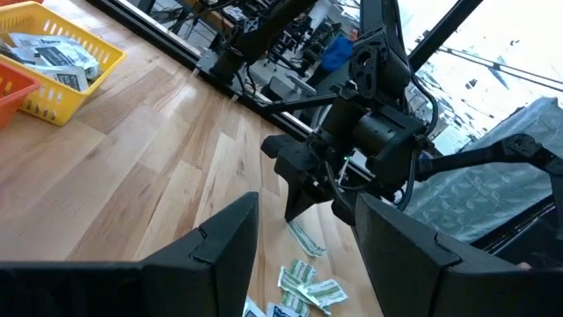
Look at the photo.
(1) How much should the claw move across and up or down to aim at the red basket @ (18, 84)? [inches] Format: JSON Use signs: + is right and up.
Solution: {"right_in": -9.7, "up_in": 1.3}
(2) Is the green-and-white packet @ (315, 251) on the left or right of the gripper as seen in the photo? Format: JSON
Solution: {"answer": "right"}
(3) How should the TCP move vertically in its camera image, up or down, to point straight at the green-and-white packet @ (315, 251)? Format: JSON
Solution: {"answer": "down"}
(4) How far left or right should I steer the arm to line up with the yellow basket @ (55, 101)? [inches] Format: JSON Positive means right.
Solution: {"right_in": -9.6}
(5) Would the hand remain short of the red basket @ (18, 84) following a 9 inches forward move along its axis? Format: JSON
Solution: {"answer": false}
(6) For alignment with the yellow basket @ (55, 101), how much vertical motion in the tool frame does the gripper need? [inches] Format: JSON Use signs: + is up.
Solution: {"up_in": 0.6}
